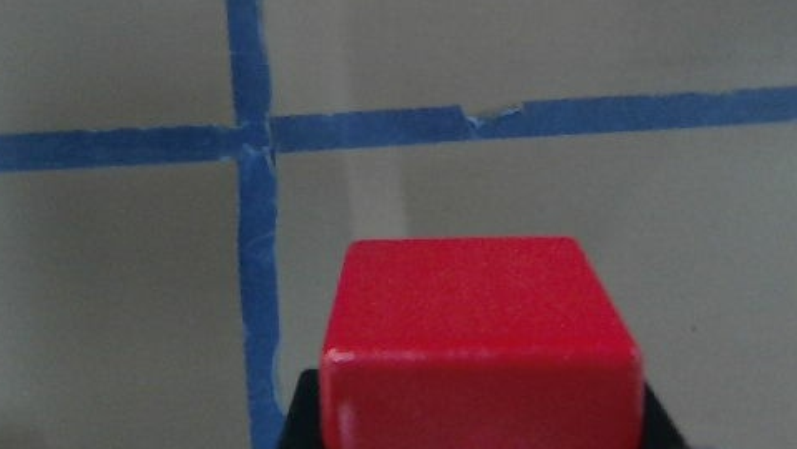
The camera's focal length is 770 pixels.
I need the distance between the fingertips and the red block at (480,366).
3.9cm

